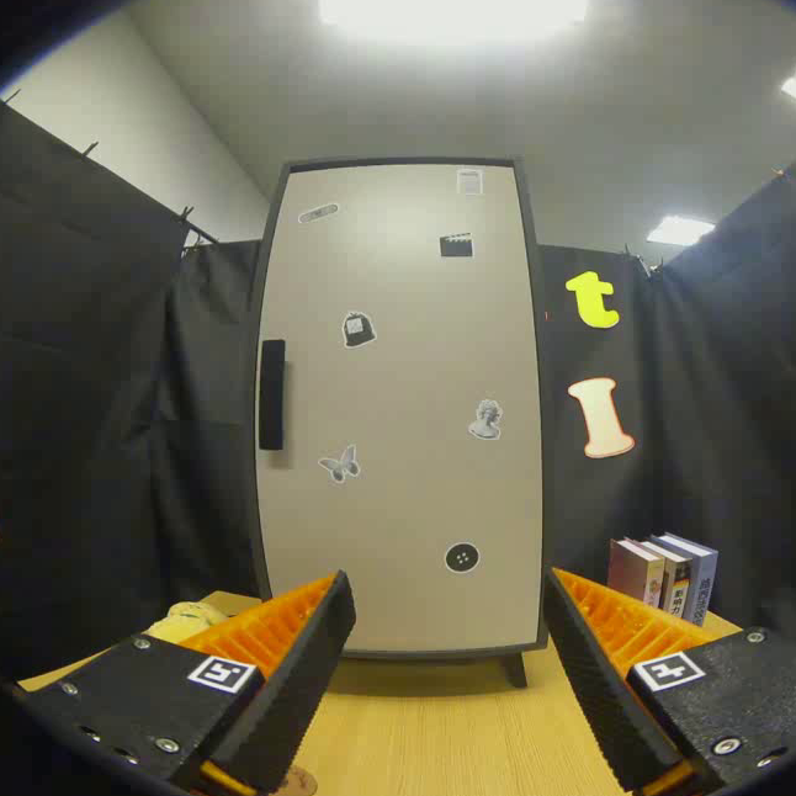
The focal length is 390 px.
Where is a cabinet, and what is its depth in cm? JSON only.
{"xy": [403, 409], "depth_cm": 46.9}
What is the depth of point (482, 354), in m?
0.48
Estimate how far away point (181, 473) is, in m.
0.91
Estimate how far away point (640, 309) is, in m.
1.20
